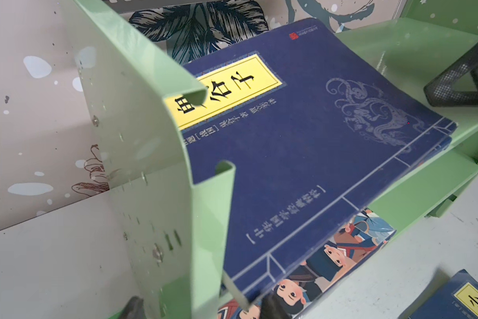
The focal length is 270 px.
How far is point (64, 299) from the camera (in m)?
0.38
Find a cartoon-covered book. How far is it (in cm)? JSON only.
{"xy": [365, 232], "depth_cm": 27.9}
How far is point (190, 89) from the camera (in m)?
0.07
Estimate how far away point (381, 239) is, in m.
0.27
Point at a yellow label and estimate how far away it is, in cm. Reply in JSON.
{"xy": [245, 78], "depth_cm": 18.2}
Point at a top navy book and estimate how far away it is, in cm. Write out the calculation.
Position in the image: (321, 132)
Edge pixels: (218, 50), (354, 215)
Span in pixels = sqrt((354 - 218)**2 + (215 - 50)**2) = 214 px
Actual span ~ 13.1 cm
Distance = focal length * actual span / span in pixels = 270 * 13.1 / 214 = 16.5 cm
